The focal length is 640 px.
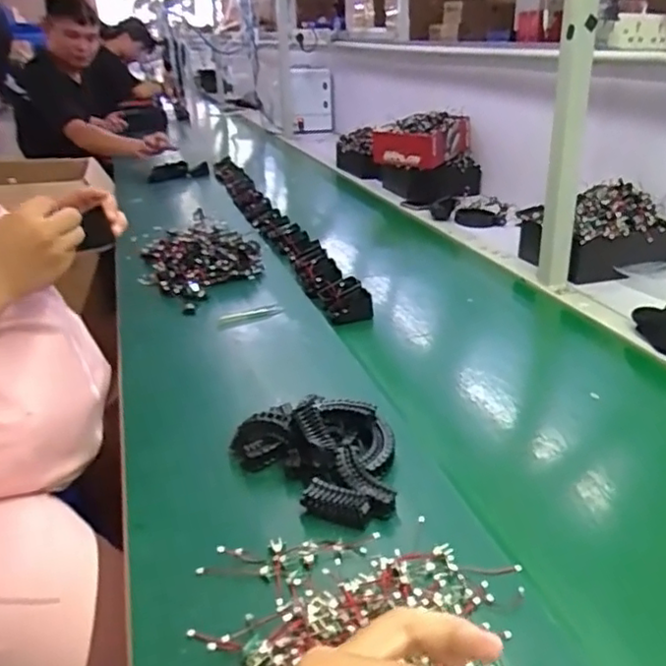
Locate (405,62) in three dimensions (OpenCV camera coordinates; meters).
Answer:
(0.258, -0.961, 2.227)

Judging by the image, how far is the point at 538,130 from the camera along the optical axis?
1.84 meters

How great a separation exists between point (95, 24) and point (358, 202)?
1295mm

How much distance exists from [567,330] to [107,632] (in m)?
0.85

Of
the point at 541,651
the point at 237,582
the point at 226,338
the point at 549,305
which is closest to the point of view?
the point at 541,651

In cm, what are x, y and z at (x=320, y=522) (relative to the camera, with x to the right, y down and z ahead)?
(-1.1, 17.3, 58.8)

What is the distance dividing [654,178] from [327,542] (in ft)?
3.32

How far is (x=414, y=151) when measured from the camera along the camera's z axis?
1.69 m

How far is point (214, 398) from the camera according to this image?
84.5 centimetres

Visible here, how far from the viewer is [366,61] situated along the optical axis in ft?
8.44

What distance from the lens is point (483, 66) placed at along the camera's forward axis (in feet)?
5.94

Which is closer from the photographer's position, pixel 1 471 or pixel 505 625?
pixel 505 625

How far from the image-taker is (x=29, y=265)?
668mm

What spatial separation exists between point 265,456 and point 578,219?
77.9cm

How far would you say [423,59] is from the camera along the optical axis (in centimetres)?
210.7

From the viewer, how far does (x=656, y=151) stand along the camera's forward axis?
117.0cm

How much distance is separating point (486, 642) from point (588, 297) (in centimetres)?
87.6

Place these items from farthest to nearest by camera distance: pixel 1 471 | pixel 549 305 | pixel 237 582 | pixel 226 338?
pixel 549 305 → pixel 226 338 → pixel 1 471 → pixel 237 582

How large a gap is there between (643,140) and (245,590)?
110.2 cm

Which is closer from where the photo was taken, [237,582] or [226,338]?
[237,582]

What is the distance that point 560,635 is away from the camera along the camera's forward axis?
0.46m

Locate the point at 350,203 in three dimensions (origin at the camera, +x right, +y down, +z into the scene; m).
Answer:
(0.057, -0.411, 2.006)

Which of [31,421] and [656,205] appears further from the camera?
[656,205]
